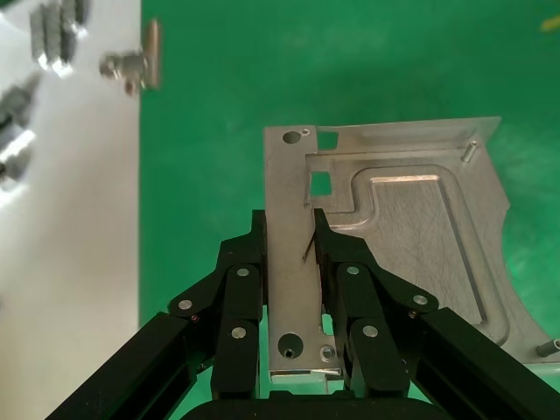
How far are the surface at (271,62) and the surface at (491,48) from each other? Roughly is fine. Just about 164 mm.
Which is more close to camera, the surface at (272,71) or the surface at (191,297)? The surface at (191,297) is closest.
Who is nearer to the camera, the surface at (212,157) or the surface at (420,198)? the surface at (420,198)
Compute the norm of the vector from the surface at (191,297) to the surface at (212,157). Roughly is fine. That's roughly 223 mm.
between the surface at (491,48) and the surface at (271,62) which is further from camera It would be the surface at (271,62).
